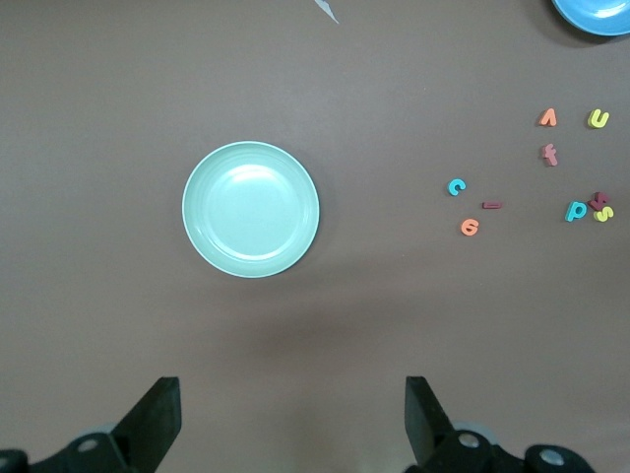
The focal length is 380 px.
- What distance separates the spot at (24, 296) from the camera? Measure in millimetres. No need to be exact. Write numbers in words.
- Five hundred eighty-six millimetres.
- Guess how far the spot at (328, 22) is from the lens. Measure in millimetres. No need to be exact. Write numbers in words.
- Five hundred thirty-seven millimetres.
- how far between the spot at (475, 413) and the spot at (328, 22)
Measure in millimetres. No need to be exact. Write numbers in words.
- Six hundred fifty-five millimetres.
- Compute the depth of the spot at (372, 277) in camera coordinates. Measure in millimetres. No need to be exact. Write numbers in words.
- Five hundred ninety-four millimetres.
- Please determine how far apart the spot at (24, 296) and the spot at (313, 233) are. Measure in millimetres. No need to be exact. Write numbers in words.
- Four hundred sixty millimetres.
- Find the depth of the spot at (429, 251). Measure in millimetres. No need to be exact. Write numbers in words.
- Five hundred ninety-one millimetres.
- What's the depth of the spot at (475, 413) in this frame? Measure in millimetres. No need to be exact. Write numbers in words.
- Six hundred thirty-four millimetres.
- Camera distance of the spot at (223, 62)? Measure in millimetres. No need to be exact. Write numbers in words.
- Five hundred forty-two millimetres.
